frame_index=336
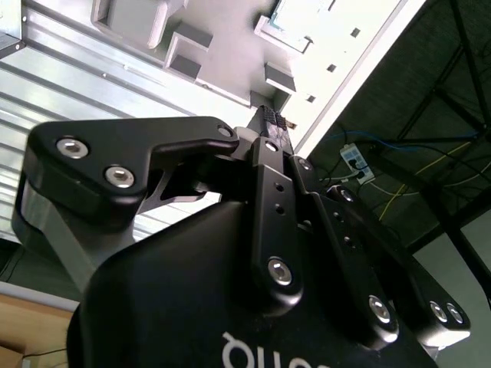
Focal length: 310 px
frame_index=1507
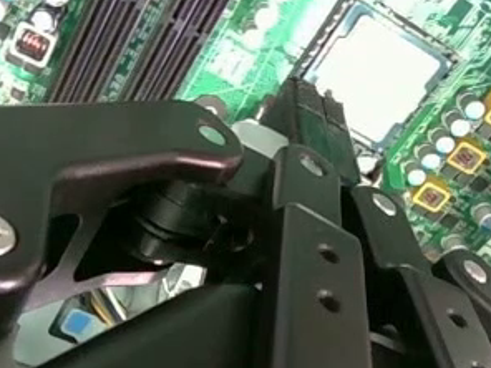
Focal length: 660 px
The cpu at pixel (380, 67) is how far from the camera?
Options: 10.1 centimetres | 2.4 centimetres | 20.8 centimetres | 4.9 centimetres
20.8 centimetres

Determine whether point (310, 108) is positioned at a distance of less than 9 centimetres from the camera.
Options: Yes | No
No

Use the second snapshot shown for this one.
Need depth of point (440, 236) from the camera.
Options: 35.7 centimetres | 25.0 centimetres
25.0 centimetres

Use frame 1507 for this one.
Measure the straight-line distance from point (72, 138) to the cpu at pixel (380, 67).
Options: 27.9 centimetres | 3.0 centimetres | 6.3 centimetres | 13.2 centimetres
13.2 centimetres

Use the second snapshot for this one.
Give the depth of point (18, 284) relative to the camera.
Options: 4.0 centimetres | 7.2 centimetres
7.2 centimetres

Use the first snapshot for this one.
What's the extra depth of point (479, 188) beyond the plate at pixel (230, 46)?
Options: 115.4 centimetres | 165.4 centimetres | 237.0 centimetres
115.4 centimetres

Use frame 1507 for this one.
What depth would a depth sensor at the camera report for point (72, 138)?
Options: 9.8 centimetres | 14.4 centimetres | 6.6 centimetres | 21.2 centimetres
9.8 centimetres

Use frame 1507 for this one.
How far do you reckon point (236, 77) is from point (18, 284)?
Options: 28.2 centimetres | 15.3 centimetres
15.3 centimetres

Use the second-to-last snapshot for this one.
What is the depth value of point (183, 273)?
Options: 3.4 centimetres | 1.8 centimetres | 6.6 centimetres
6.6 centimetres

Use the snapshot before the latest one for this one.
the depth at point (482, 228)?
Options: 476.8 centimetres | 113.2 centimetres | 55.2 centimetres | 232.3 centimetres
113.2 centimetres

